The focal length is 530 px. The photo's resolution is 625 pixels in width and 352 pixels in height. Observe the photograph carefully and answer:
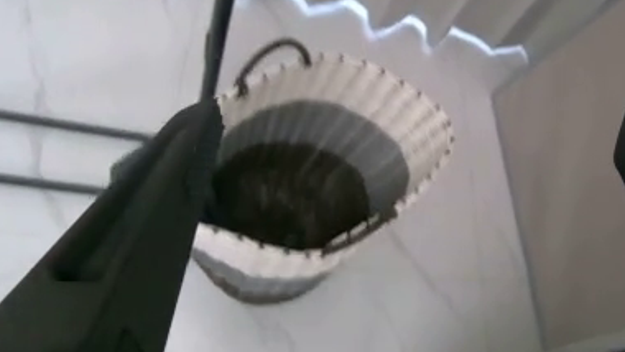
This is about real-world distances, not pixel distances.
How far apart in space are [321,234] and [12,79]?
770 mm

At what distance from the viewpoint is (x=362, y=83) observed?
0.972 m

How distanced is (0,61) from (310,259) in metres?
0.922

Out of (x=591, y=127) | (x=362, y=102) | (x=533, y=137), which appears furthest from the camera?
(x=533, y=137)

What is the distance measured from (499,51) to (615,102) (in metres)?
0.548

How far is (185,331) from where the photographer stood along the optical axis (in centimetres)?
112.9

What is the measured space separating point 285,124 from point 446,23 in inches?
29.14

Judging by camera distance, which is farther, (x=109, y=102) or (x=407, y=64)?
(x=407, y=64)

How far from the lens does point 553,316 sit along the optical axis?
129.1 centimetres

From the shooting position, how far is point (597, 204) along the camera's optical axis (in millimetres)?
1194

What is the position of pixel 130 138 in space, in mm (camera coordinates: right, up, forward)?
(-405, 86, 1249)

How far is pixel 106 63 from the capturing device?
4.323 feet

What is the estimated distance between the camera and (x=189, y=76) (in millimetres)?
1363

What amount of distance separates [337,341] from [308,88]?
0.570 m

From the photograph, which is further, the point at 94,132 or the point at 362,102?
the point at 94,132

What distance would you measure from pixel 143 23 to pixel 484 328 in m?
1.151

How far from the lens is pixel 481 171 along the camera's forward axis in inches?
57.87

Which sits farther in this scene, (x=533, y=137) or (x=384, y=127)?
(x=533, y=137)

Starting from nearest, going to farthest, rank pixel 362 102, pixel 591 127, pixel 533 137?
1. pixel 362 102
2. pixel 591 127
3. pixel 533 137

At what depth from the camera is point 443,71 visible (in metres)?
1.573

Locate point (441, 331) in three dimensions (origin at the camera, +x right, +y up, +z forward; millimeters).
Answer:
(310, -369, 1258)

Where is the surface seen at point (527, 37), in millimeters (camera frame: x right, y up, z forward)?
(702, 453, 1625)

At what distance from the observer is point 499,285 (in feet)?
4.411
